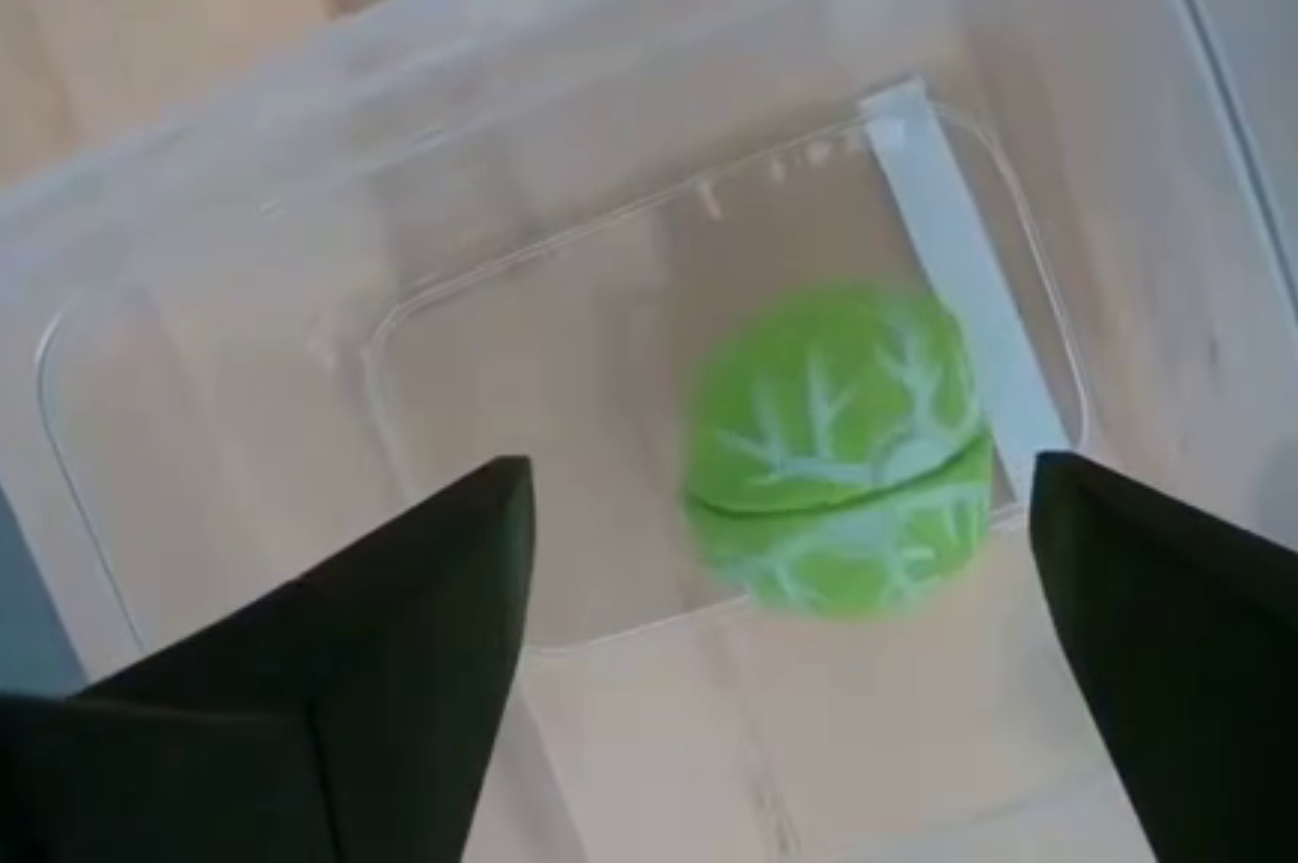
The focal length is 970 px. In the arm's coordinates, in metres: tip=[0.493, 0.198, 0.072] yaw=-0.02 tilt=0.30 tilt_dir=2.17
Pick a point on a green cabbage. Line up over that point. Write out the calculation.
Green cabbage: at (835, 483)
Spot straight below the gripper: (818, 425)
Gap right in the picture ≈ 0.002 m
Gap up in the picture ≈ -0.009 m
Picture right, in the arm's axes = (cos(yaw), sin(yaw)) = (cos(-0.02), sin(-0.02)) = (1.000, -0.020)
Picture up, in the arm's axes = (-sin(yaw), cos(yaw)) = (0.020, 1.000)
Move = gap right * picture right + gap up * picture up = 0.002 * (1.000, -0.020) + (-0.009) * (0.020, 1.000) = (0.002, -0.009) m
Target = tip + move = (0.493, 0.198) + (0.002, -0.009) = (0.495, 0.189) m
Distance to move = sqrt(0.002^2 + (-0.009)^2) = 0.009 m
Already lined up (within 0.02 m)? 0.009 < 0.02, so yes
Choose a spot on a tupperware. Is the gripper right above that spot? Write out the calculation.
Tupperware: at (180, 266)
Spot straight below the gripper: (818, 425)
Gap right in the picture ≈ -0.125 m
Gap up in the picture ≈ 0.021 m
Picture right, in the arm's axes = (cos(yaw), sin(yaw)) = (cos(-0.02), sin(-0.02)) = (1.000, -0.020)
Picture up, in the arm's axes = (-sin(yaw), cos(yaw)) = (0.020, 1.000)
Move = gap right * picture right + gap up * picture up = -0.125 * (1.000, -0.020) + 0.021 * (0.020, 1.000) = (-0.125, 0.024) m
Target = tip + move = (0.493, 0.198) + (-0.125, 0.024) = (0.368, 0.222) m
Distance to move = sqrt((-0.125)^2 + 0.024^2) = 0.127 m
Lined up (within 0.02 m)? 0.127 >= 0.02, so no
